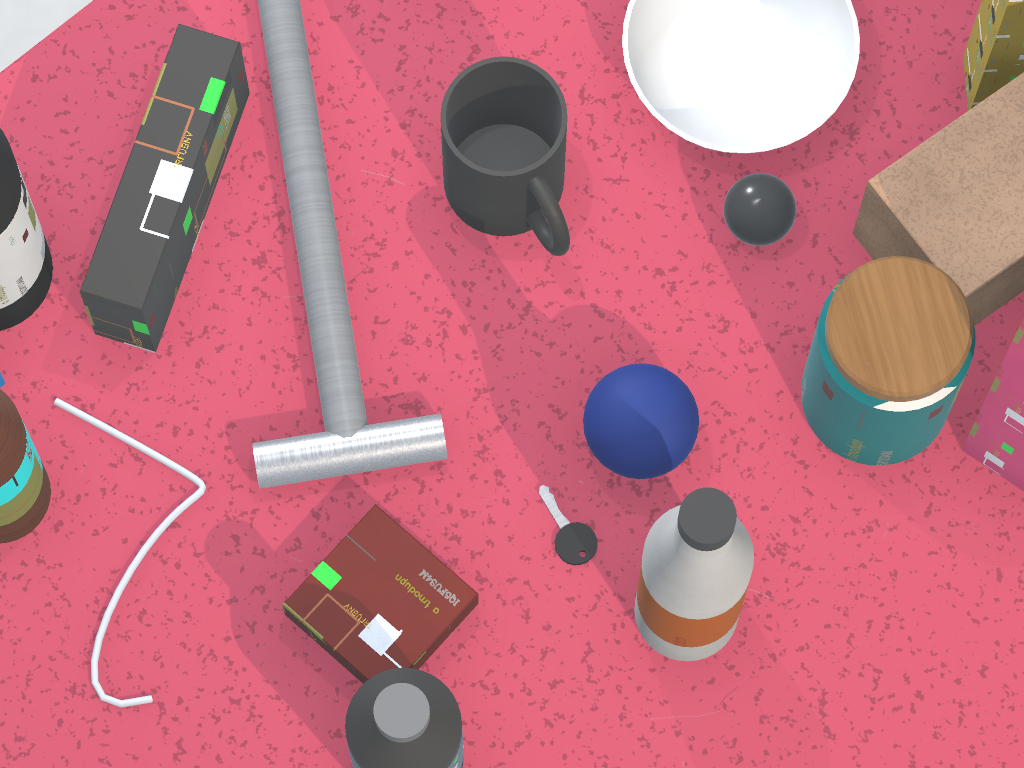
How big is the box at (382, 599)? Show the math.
True size: about 8.2 cm
Edge pixels: (332, 656), (428, 550)
Size in the image = sqrt((428 - 332)^2 + (656 - 550)^2) = 143 px
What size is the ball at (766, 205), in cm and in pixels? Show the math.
True size: about 4.3 cm
Edge pixels: (727, 225), (792, 193)
Size in the image = sqrt((792 - 727)^2 + (225 - 193)^2) = 72 px
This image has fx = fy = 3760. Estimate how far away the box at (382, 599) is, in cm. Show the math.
Distance = focal length * true size / size in the image = 3760 * 8.2 / 143 = 215.6 cm
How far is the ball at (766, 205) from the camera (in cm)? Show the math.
Distance = focal length * true size / size in the image = 3760 * 4.3 / 72 = 224.6 cm
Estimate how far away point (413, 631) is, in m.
2.13
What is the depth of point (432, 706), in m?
2.03
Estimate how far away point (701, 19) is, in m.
2.26
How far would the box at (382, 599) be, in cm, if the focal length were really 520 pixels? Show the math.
Distance = focal length * true size / size in the image = 520 * 8.2 / 143 = 29.8 cm
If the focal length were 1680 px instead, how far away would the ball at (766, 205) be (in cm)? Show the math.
Distance = focal length * true size / size in the image = 1680 * 4.3 / 72 = 100.3 cm
